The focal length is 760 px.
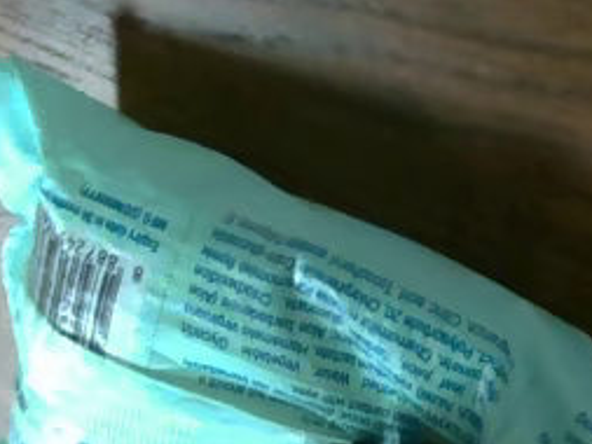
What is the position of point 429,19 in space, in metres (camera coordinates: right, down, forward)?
(0.016, -0.024, 0.089)

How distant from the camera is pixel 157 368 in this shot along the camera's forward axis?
96mm

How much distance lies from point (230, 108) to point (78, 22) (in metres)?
0.028

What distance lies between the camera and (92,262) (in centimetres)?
9.6

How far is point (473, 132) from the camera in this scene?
0.093m

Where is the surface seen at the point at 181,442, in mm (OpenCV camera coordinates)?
(-14, 28, 98)

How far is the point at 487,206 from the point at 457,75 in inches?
0.69

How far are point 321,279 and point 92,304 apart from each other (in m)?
0.030

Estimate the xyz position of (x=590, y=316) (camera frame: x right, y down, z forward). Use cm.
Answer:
(3.9, 1.2, 9.6)

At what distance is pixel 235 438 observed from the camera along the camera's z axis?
0.310ft

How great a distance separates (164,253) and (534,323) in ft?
0.143

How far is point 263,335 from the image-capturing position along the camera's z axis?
9.0 centimetres

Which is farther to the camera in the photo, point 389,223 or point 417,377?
point 389,223

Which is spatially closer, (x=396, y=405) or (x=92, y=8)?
(x=396, y=405)

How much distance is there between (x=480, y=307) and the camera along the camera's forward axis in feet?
0.272

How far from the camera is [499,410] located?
0.265ft

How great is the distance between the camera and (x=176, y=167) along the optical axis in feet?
0.315

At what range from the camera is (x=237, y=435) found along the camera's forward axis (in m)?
0.094

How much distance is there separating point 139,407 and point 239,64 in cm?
4.7

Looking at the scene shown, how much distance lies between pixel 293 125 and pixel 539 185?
0.113ft

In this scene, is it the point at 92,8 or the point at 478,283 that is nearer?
the point at 478,283
